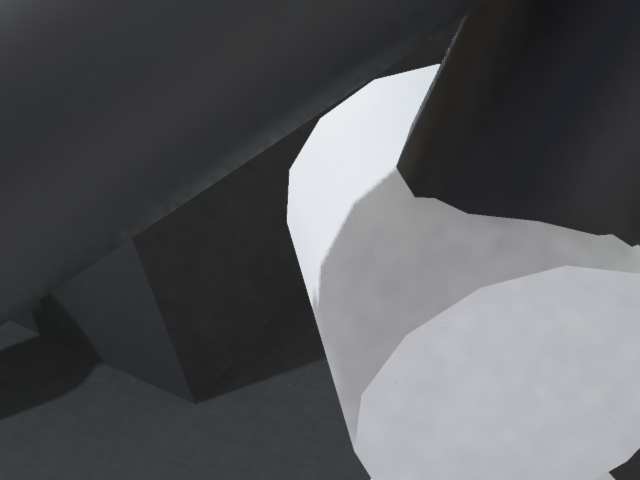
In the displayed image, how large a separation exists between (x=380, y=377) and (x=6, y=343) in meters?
0.421

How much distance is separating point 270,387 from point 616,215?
323 millimetres

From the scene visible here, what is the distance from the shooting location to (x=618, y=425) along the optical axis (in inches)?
11.20

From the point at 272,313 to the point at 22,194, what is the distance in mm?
419

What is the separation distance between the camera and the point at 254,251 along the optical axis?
1.822 ft

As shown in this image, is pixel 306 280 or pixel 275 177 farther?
pixel 275 177

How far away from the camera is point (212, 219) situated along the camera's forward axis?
515mm

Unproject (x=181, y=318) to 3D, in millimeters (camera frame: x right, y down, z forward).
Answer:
(-74, 42, 515)

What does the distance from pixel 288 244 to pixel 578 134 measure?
35.4cm

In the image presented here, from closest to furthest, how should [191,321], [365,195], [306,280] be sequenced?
1. [365,195]
2. [306,280]
3. [191,321]

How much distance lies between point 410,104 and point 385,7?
128mm

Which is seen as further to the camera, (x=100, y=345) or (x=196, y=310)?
(x=100, y=345)

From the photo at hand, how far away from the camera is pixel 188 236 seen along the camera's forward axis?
0.502m

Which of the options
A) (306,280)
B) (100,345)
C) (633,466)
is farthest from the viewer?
(100,345)

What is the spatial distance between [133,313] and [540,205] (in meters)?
0.313

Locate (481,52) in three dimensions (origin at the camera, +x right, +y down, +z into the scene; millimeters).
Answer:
(43, -49, 253)

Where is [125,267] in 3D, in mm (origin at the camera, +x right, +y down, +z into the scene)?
(-99, 14, 489)

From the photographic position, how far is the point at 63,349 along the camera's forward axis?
59.8cm

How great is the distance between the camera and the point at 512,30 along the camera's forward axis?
9.58 inches

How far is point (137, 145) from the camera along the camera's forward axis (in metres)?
0.176

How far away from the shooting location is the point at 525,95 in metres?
0.243

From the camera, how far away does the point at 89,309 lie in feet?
1.792
